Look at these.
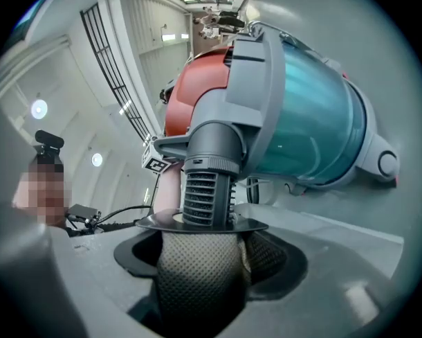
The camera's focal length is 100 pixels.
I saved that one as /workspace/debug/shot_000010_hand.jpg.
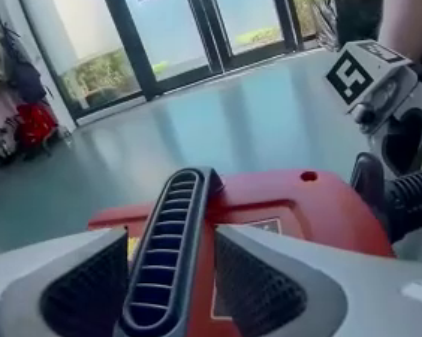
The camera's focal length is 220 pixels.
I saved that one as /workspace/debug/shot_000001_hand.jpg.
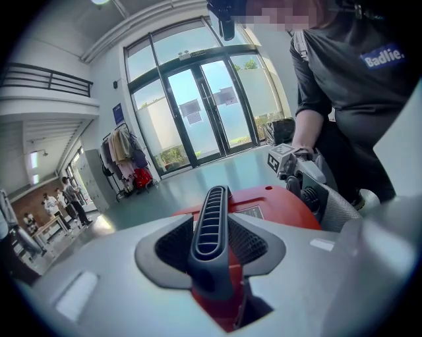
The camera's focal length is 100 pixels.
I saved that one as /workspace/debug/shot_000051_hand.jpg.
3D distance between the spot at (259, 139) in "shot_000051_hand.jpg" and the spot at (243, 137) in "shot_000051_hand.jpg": 0.37 m
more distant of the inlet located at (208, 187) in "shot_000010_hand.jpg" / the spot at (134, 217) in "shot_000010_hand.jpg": The spot at (134, 217) in "shot_000010_hand.jpg"
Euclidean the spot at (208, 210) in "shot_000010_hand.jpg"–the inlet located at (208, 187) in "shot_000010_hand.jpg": 0.02 m
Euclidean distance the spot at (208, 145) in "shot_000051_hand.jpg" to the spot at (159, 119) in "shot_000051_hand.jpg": 1.26 m
